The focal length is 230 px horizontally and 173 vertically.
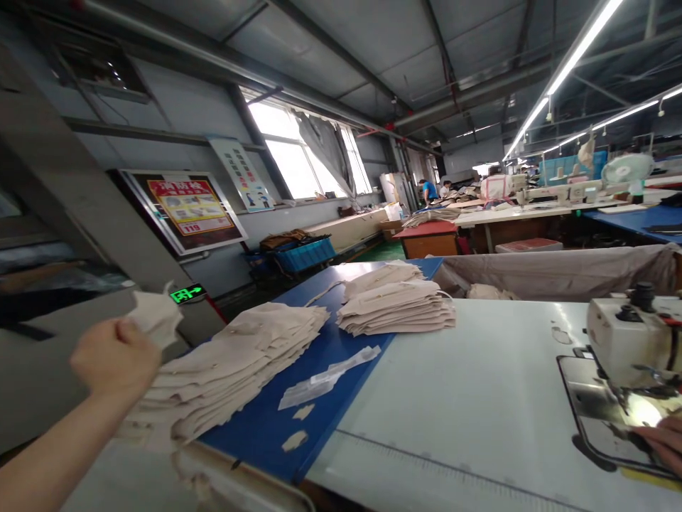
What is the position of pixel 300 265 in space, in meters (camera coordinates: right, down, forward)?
(-0.413, 0.131, 2.740)

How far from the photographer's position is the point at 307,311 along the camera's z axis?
27.34 inches

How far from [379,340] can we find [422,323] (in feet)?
0.384

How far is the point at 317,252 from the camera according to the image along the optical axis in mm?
2879

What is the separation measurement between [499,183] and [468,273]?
7.445 feet

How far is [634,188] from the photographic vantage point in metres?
1.350

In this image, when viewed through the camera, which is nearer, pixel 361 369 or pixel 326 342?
pixel 361 369

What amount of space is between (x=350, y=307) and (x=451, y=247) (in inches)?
58.80

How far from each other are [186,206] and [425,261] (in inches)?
104.39

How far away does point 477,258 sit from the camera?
1012 millimetres

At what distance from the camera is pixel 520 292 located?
37.99 inches

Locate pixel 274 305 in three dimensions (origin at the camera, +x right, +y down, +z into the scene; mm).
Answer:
(-180, 191, 744)

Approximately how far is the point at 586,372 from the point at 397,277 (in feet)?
1.814

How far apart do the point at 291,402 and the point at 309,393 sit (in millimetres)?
32

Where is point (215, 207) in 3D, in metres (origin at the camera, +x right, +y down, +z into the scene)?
(-1.315, -0.720, 2.986)

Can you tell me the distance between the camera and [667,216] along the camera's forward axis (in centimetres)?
80.2

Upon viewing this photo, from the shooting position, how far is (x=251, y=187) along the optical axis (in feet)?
11.136

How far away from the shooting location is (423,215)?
2440 mm

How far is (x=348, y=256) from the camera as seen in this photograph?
13.063ft
